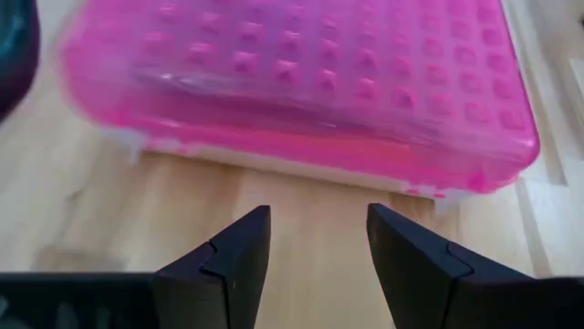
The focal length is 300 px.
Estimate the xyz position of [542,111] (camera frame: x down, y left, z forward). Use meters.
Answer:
(-0.046, -0.204, 0.240)

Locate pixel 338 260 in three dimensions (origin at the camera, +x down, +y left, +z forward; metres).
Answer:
(0.050, -0.024, 0.158)

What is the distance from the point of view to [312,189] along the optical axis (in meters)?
0.172

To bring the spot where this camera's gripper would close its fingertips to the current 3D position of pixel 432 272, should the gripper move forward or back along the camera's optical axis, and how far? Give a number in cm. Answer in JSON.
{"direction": "back", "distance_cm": 4.5}

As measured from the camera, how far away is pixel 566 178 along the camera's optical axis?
214 millimetres

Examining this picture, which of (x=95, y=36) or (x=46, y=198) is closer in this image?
(x=95, y=36)

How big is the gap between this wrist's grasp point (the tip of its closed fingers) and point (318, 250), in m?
0.055

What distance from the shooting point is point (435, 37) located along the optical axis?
0.479 ft

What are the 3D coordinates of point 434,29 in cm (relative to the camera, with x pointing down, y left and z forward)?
(-7.0, -7.1, 14.8)

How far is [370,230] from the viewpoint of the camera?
0.103 metres

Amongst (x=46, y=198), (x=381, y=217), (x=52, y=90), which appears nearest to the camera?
(x=381, y=217)

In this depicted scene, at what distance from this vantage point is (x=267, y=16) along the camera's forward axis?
5.23 inches

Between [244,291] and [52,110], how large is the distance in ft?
0.532

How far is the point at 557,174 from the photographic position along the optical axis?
0.702 feet

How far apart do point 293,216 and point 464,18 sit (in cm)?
13.9

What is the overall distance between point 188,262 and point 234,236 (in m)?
0.016

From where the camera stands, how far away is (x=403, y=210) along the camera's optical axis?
17.8 cm

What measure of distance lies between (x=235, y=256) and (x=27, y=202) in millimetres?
136

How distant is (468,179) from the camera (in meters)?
0.140

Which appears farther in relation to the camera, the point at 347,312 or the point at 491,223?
the point at 491,223

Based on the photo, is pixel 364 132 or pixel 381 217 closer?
pixel 381 217

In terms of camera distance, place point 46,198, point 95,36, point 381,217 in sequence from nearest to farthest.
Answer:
point 381,217, point 95,36, point 46,198

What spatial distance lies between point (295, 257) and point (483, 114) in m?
0.112

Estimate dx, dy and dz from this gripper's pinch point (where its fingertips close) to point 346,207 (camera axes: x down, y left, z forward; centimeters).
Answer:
(0.4, -2.0, 6.2)

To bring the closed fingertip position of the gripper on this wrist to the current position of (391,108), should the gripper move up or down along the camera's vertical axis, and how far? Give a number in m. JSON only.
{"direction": "up", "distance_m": 0.044}

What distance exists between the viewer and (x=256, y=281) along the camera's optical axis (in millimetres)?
84

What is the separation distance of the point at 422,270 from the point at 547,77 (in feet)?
0.963
